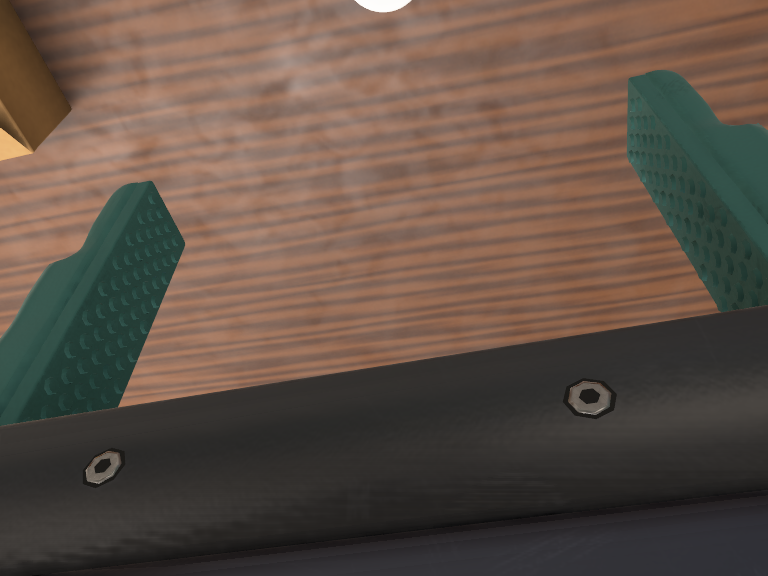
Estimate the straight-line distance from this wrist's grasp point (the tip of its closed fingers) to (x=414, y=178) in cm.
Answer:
37.1

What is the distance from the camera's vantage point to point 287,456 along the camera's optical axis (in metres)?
0.06

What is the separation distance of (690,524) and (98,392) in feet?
0.34

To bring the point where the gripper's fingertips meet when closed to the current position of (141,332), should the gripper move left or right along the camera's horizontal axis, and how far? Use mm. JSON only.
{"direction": "left", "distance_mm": 53}

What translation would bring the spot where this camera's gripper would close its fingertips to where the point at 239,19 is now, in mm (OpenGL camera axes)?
(-101, 157, -286)

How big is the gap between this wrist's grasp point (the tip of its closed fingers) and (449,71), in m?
0.34

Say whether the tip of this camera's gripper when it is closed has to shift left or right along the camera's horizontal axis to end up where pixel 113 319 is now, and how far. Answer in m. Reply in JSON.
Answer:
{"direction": "left", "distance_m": 0.054}

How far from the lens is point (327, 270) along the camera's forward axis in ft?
1.89

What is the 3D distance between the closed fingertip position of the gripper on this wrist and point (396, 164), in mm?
364

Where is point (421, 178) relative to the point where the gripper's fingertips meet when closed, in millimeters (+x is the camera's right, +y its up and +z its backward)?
(30, 61, -365)

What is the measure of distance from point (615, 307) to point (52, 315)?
564 mm

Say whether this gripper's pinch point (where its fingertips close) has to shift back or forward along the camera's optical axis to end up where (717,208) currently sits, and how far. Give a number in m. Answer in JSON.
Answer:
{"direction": "back", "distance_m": 0.050}

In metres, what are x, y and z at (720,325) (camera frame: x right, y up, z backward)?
(0.033, -0.004, -0.062)

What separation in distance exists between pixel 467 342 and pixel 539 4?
323mm

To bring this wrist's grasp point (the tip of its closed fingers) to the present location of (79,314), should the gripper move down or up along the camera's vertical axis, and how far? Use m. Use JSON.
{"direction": "down", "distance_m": 0.033}

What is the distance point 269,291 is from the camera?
23.37 inches

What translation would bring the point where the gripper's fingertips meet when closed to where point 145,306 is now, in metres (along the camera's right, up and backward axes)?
(-0.053, -0.033, 0.012)

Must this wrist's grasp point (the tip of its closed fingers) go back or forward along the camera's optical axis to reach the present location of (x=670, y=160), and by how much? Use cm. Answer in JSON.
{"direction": "back", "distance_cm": 3.5}

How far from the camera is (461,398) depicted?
0.06 meters

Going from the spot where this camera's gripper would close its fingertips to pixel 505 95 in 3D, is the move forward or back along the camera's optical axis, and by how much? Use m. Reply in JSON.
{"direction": "forward", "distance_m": 0.320}
